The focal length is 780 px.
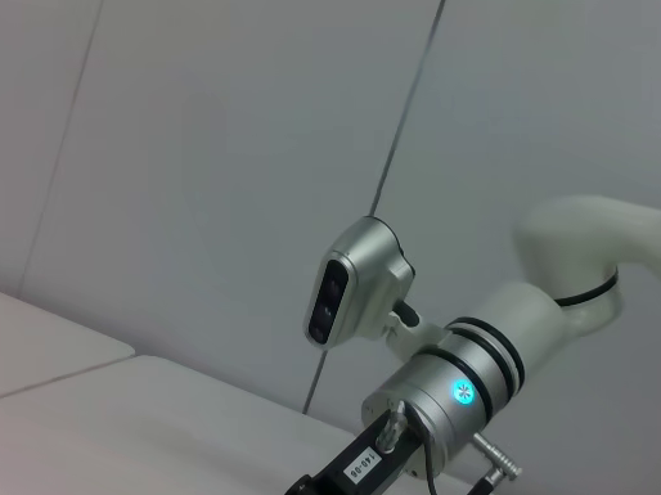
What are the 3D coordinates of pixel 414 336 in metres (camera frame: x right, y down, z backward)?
(0.057, 0.060, -0.534)

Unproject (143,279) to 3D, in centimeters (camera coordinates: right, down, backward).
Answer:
(-22.0, 3.8, -91.3)

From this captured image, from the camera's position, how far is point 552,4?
0.815m

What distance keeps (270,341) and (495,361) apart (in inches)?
16.88

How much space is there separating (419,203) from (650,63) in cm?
26.4

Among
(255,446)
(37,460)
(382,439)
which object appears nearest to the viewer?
(382,439)

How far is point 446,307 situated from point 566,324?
0.317 m

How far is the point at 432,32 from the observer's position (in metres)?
0.839

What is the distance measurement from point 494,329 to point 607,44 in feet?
1.407

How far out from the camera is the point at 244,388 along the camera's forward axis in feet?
2.925

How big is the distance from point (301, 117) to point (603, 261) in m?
0.429

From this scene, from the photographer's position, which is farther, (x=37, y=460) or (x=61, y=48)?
(x=61, y=48)

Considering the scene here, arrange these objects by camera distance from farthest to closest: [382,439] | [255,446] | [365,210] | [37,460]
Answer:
[365,210], [255,446], [37,460], [382,439]

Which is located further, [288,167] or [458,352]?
[288,167]

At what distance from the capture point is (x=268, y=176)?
0.882m

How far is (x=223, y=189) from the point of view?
89.2 cm

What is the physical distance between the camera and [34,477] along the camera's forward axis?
1.724 feet

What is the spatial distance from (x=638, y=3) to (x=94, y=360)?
655 mm

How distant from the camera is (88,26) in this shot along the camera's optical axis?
91.2 cm

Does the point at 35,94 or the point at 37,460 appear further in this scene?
the point at 35,94

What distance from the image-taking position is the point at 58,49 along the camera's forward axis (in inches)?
36.23

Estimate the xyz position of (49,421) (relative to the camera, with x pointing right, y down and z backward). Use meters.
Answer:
(-0.225, 0.139, -0.623)

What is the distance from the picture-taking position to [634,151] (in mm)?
806
